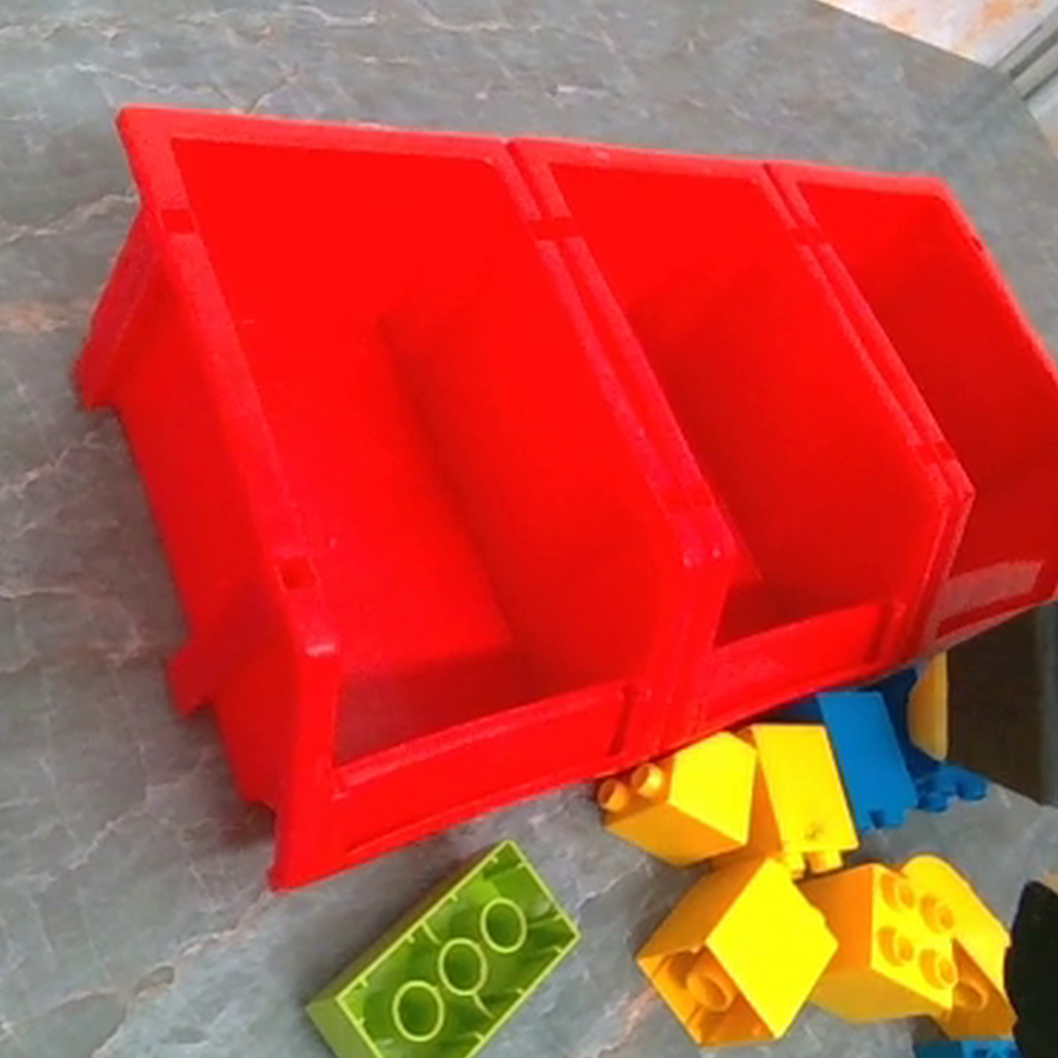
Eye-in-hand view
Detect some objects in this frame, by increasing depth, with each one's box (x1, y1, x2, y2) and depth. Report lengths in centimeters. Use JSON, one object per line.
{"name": "yellow toy block", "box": [638, 861, 835, 1047], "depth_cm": 29.7}
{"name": "yellow toy block", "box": [801, 864, 958, 1021], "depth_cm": 31.2}
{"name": "yellow toy block", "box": [598, 732, 755, 866], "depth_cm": 31.3}
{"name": "yellow toy block", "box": [718, 726, 858, 878], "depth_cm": 33.1}
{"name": "red plastic bin", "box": [77, 109, 706, 886], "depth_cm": 34.5}
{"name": "red plastic bin", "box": [512, 140, 972, 741], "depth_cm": 40.4}

